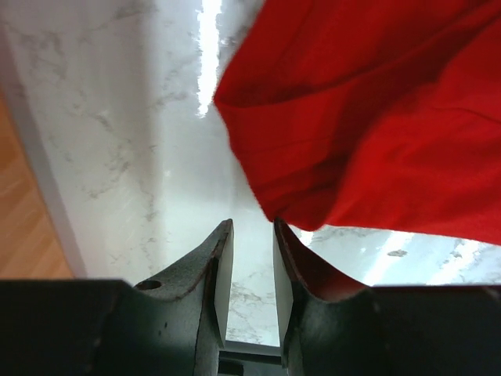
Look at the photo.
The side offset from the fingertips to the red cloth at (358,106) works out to 4 centimetres right.
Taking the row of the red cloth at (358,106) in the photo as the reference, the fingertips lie below it.
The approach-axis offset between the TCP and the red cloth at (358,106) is 2 centimetres.
